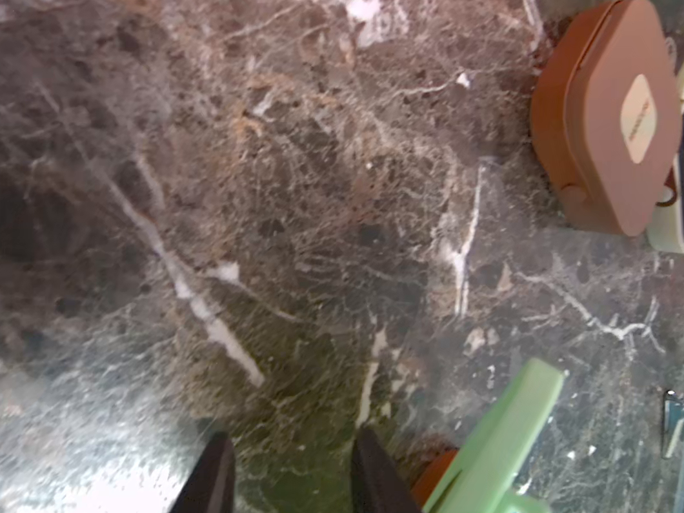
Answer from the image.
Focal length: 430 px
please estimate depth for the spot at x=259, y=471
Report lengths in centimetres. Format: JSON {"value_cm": 16.6}
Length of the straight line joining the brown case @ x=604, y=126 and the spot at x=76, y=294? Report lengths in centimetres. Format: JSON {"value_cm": 25.5}
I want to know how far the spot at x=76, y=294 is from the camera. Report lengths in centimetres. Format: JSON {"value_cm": 11.8}
